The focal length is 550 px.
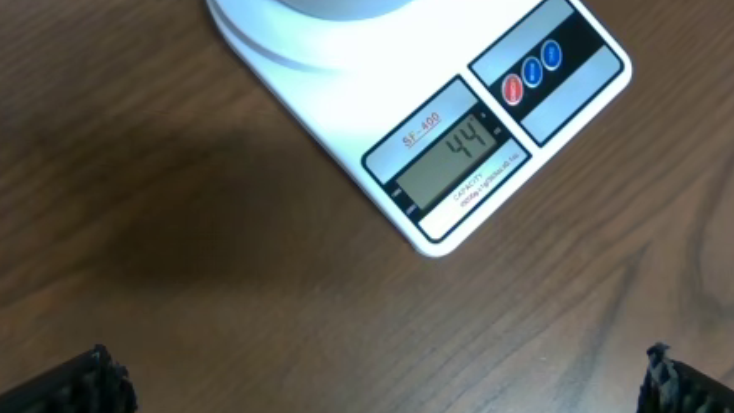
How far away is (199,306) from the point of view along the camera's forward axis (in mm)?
268

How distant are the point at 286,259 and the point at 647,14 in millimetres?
244

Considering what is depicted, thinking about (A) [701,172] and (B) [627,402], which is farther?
(A) [701,172]

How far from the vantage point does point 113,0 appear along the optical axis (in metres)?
0.30

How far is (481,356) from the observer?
10.36 inches

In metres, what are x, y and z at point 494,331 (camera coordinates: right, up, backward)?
(0.063, -0.061, -0.266)

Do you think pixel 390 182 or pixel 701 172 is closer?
pixel 390 182

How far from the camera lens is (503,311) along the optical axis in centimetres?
26.7

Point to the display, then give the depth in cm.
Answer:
(457, 158), 26.5 cm

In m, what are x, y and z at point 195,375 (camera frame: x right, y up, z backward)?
(-0.081, -0.080, -0.261)

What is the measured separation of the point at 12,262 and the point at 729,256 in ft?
1.18

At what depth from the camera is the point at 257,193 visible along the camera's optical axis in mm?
279

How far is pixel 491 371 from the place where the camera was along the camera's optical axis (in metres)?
0.26

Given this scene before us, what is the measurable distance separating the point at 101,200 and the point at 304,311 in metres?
0.12

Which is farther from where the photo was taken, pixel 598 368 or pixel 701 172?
pixel 701 172

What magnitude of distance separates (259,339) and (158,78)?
0.15 m

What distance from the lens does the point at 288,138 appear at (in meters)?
0.28

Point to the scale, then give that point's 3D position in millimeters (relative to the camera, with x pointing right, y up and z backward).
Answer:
(570,96), at (104, 56, -274)

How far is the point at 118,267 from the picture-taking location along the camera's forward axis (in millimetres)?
272
